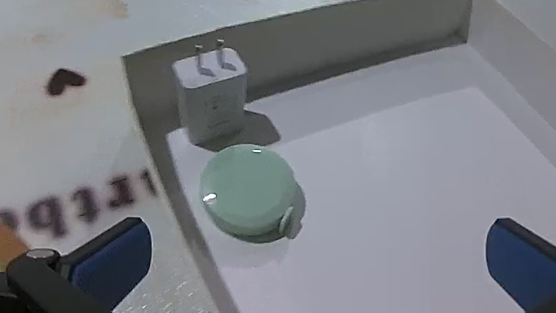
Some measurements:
0.03 m of clearance, enough for the round mint-green case? (yes/no)
Answer:
No.
Using depth, how far is the white plug charger @ (210, 101) from the white shallow box @ (456, 145)? A rough figure will do.
Answer:
0.16 m.
Depth check: which is nearer the camera, the round mint-green case or the white shallow box?
Answer:
The round mint-green case.
